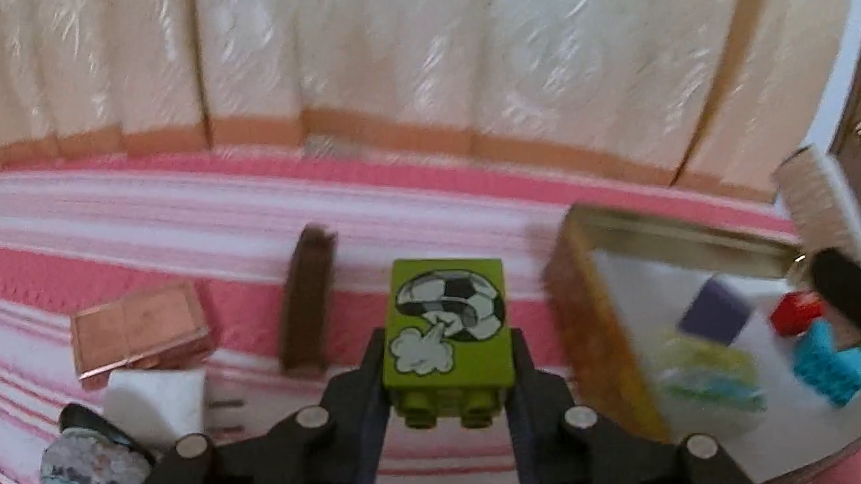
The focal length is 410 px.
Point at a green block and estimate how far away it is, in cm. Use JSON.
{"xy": [449, 326], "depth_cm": 10.1}
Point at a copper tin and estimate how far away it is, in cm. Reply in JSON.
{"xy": [138, 331], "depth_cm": 14.9}
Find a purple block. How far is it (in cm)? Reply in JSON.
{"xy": [714, 311], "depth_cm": 21.2}
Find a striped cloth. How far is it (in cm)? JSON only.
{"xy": [391, 481], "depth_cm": 14.2}
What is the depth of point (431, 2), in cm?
28.2
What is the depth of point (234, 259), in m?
0.229
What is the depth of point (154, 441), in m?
0.108
